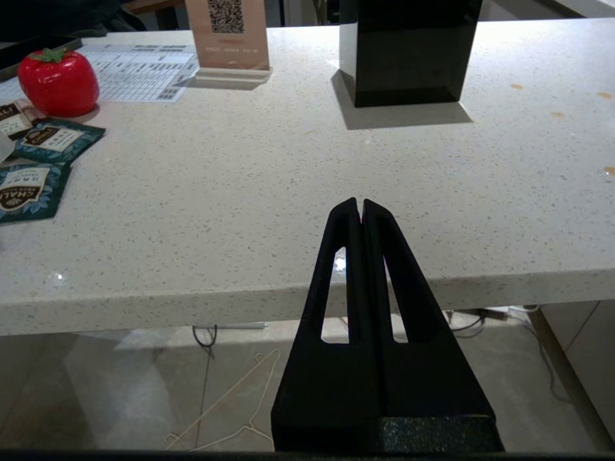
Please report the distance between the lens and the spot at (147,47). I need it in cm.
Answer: 67.4
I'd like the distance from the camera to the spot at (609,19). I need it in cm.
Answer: 73.5
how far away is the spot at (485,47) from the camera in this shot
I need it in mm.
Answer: 653
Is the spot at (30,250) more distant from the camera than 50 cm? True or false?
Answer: False
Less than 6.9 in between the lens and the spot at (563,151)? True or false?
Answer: False
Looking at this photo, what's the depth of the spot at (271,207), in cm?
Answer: 35.9
